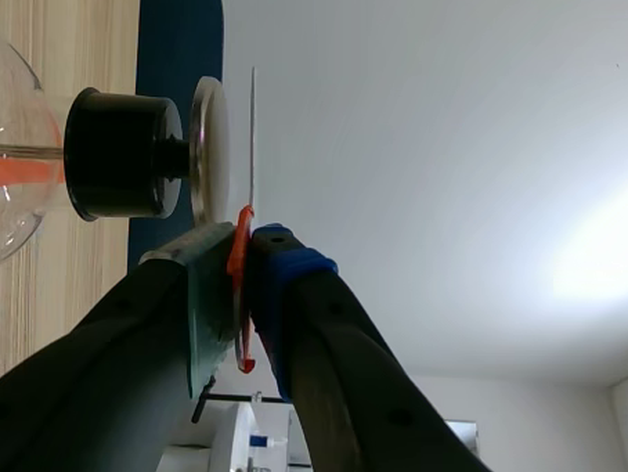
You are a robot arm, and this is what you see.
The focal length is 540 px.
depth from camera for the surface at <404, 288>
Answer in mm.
Approximately 1926 mm.

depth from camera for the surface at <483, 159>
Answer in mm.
Approximately 1373 mm.

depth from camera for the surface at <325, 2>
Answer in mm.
Approximately 1040 mm.

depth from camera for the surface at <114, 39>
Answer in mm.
Approximately 477 mm.

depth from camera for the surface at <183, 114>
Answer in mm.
Approximately 599 mm.

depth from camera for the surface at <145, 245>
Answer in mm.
Approximately 584 mm.

